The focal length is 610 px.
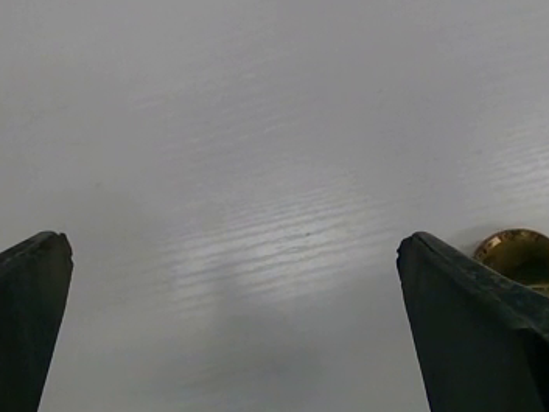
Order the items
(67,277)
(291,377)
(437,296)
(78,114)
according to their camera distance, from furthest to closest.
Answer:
(78,114), (291,377), (67,277), (437,296)

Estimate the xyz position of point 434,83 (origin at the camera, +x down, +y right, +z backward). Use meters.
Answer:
(-0.050, 0.064, -0.245)

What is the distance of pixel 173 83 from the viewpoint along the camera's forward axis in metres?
0.26

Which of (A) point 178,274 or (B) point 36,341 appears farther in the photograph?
(A) point 178,274

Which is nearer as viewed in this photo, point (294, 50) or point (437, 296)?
point (437, 296)

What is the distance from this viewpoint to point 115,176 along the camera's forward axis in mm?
255

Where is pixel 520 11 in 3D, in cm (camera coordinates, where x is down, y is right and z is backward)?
(-7.9, 9.9, -24.4)

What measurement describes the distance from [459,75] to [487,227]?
0.06 m

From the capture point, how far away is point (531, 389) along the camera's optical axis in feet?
0.27

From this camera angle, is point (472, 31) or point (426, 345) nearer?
point (426, 345)

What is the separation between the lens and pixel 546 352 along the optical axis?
79 millimetres

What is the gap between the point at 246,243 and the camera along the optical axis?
0.25m

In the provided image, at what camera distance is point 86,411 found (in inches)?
9.66

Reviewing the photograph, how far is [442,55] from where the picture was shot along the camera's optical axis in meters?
0.25

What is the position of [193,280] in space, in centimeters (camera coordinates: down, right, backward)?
(3.0, -3.3, -24.7)

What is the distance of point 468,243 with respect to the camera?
23.6 centimetres

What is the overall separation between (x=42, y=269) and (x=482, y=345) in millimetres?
91

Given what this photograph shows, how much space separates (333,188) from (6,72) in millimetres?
155

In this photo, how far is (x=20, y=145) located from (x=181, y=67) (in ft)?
0.26

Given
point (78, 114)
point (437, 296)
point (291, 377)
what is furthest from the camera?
point (78, 114)

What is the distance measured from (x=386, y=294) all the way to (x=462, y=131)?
2.79 inches

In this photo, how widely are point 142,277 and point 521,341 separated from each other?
186 millimetres

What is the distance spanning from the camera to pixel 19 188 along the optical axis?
25.9cm
